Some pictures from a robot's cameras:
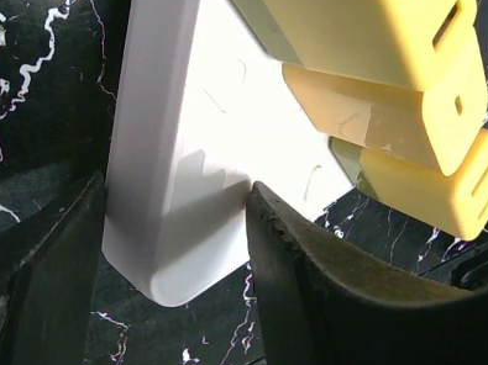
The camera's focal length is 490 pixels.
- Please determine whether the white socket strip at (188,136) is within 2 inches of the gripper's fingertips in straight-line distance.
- yes
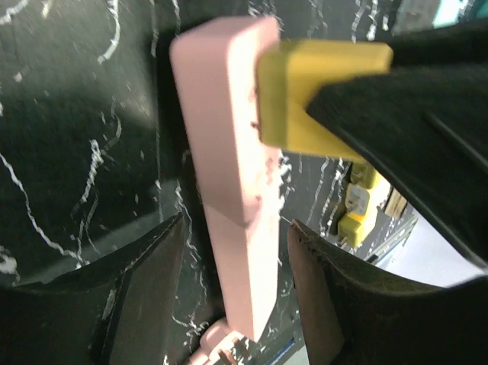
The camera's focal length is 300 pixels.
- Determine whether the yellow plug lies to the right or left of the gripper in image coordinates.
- right
